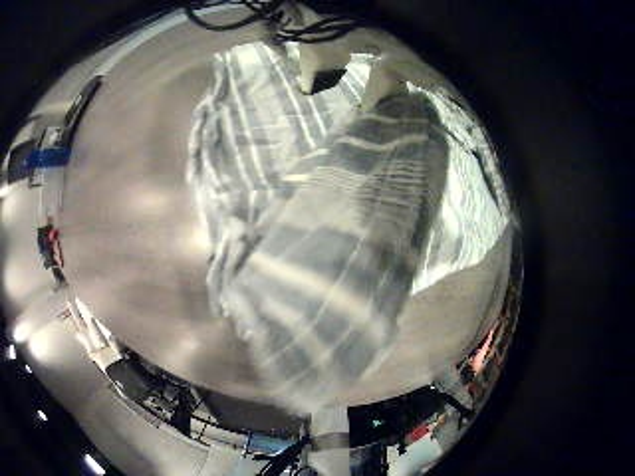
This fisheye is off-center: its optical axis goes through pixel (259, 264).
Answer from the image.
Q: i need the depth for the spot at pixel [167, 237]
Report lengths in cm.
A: The spot at pixel [167, 237] sits about 14.4 cm away.
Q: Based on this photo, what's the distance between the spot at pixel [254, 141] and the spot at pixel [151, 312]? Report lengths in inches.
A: ~10.0 in
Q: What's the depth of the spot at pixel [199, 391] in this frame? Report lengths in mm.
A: Its depth is about 1629 mm.
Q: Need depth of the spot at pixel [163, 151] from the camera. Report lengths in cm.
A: The depth is 11.7 cm.
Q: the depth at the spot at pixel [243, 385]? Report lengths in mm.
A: I'd estimate 197 mm.
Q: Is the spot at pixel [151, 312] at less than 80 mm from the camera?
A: no
